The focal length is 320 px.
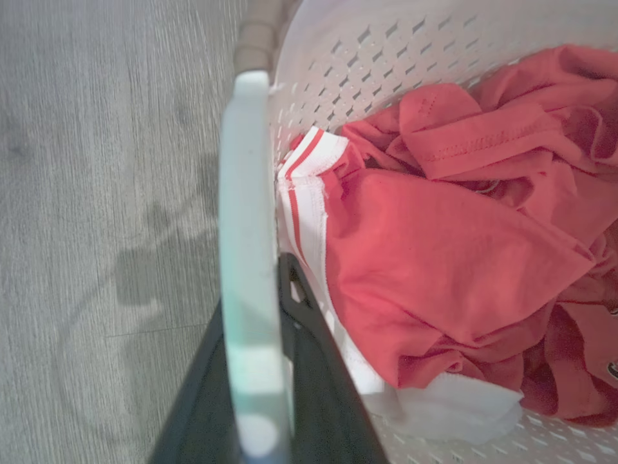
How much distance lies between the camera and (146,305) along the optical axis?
0.828 ft

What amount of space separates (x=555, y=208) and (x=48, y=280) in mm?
355

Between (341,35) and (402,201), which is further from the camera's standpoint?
(402,201)

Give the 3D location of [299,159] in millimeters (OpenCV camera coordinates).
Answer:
(-5, -36, 156)

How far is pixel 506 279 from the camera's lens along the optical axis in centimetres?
16.5

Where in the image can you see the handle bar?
(246, 194)

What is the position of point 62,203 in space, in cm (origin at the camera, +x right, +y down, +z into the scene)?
(-20.5, -2.4, 24.0)

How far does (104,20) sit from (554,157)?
1.142 feet

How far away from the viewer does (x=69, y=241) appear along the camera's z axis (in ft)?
0.789

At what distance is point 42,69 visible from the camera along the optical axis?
23.8 centimetres

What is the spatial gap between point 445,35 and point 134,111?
239mm

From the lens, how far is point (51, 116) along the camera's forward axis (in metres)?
0.239

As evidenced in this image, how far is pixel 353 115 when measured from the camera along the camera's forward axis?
170 mm

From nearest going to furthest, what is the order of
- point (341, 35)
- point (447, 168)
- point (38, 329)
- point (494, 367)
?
1. point (341, 35)
2. point (447, 168)
3. point (494, 367)
4. point (38, 329)

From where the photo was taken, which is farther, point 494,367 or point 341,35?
point 494,367

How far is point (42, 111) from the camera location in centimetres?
23.8

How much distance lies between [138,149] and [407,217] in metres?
0.222

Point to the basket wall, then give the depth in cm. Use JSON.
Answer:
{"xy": [382, 51], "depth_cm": 13.5}

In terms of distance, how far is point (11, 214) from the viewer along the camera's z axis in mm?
232
